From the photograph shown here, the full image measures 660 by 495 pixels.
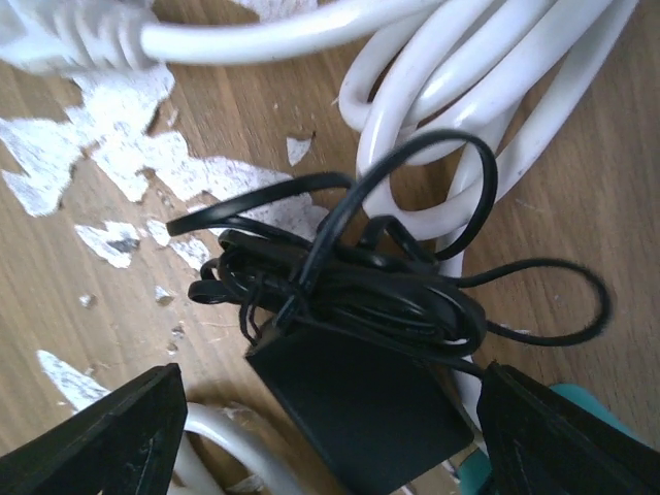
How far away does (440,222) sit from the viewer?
93mm

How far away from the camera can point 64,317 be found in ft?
0.406

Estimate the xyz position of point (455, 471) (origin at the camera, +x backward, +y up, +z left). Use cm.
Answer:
(-12.5, -7.0, -3.9)

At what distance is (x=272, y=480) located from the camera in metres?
0.114

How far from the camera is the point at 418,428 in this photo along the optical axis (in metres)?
0.098

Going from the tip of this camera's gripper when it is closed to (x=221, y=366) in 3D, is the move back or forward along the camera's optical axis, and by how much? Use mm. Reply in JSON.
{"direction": "forward", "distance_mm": 28}

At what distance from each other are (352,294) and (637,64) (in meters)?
0.093

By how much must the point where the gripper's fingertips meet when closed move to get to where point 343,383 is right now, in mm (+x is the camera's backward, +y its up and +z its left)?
(-2, 1, -2)

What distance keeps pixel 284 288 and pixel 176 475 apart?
3.54 inches

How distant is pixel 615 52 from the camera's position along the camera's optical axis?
0.326 ft

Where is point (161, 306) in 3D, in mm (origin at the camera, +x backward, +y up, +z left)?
(-121, -17, 51)

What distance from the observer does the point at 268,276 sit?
0.286 ft

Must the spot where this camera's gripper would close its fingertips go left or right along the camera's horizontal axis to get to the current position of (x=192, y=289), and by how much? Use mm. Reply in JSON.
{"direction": "left", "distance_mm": 36}

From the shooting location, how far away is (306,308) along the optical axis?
8.4 cm

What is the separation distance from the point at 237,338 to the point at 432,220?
0.068 metres

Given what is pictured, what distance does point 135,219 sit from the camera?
4.57 inches

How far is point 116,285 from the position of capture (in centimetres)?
12.1

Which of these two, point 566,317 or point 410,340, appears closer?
point 410,340

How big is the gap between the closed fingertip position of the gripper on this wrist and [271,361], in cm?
1.6

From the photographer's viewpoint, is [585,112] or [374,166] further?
[585,112]

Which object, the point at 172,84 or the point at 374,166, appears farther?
the point at 172,84

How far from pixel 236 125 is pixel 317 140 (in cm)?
2.2

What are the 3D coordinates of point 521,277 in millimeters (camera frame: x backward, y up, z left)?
(-112, -8, -53)

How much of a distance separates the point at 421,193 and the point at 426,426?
0.059 m

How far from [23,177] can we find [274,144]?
7.5 cm
